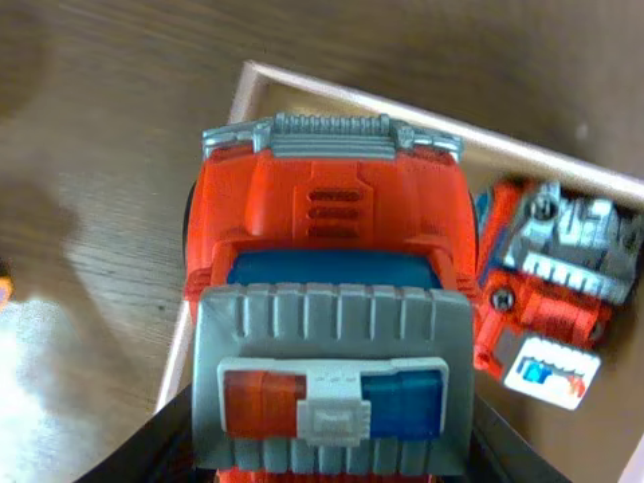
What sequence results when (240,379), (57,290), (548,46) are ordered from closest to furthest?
(240,379), (548,46), (57,290)

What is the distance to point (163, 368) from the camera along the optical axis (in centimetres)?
28.6

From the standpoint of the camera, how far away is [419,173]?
0.083 meters

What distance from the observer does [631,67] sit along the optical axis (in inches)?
8.94

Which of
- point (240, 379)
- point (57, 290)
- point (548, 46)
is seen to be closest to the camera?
point (240, 379)

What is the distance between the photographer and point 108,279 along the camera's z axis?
0.279 metres

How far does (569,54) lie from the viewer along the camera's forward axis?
0.229 metres

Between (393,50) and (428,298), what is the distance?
8.04 inches

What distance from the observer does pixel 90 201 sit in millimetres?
272

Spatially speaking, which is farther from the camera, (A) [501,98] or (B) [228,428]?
(A) [501,98]

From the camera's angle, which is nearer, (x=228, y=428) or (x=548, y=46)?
(x=228, y=428)

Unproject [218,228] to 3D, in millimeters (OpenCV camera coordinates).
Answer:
(-20, -2, 82)

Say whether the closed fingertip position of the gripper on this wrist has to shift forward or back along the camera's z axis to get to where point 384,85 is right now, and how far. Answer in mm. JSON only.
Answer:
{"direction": "forward", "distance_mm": 146}

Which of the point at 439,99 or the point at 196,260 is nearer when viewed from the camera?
the point at 196,260

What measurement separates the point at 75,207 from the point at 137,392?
129mm

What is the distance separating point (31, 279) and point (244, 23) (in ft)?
0.709

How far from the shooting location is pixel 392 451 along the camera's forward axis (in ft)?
0.227

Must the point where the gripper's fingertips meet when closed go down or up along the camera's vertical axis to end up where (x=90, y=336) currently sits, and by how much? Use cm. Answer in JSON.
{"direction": "down", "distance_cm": 2.9}

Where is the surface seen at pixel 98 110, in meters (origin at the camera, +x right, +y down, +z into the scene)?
(-0.137, -0.080, 0.261)

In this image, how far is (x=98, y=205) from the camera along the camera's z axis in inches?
10.69

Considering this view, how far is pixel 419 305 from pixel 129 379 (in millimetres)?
277

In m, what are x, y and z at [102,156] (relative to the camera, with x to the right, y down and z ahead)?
(-0.136, -0.053, 0.266)

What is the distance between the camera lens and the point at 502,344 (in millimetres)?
198

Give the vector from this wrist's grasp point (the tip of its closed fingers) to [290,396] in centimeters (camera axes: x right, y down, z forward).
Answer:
(-0.3, -1.1, -2.9)

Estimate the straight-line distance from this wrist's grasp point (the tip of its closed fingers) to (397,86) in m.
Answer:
0.194

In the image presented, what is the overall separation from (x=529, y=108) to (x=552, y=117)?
1.3 cm

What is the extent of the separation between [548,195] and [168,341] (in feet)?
0.773
